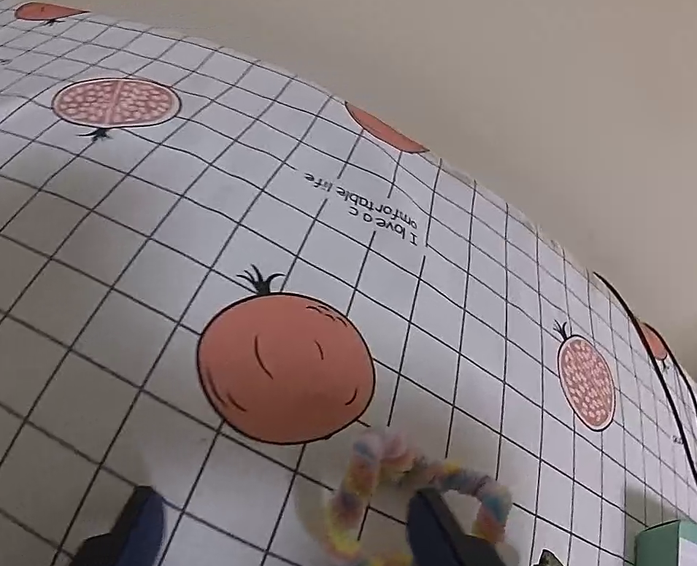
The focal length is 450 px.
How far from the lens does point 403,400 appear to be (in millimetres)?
176

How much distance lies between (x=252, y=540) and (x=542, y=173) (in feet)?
1.07

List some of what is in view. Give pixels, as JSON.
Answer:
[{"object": "teal box", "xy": [672, 550]}, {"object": "pastel fuzzy ring", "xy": [362, 499]}]

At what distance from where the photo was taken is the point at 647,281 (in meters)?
0.36

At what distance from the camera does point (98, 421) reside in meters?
0.12

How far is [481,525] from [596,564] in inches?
4.74

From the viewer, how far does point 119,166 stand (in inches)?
7.27

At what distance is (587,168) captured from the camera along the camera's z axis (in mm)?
314

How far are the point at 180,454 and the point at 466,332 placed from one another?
0.485 feet

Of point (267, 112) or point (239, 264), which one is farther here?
point (267, 112)

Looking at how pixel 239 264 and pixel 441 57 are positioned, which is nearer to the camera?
pixel 239 264

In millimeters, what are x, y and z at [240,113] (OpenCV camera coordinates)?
(-59, -103, 247)

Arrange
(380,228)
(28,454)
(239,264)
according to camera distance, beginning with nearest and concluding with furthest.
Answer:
(28,454) < (239,264) < (380,228)

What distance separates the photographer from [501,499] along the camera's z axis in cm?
13.1

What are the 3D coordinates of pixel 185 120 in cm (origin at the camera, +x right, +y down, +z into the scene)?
(-8.4, -9.3, 22.4)

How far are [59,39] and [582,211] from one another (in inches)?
16.41

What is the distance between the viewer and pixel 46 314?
130 millimetres

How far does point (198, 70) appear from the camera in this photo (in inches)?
10.31
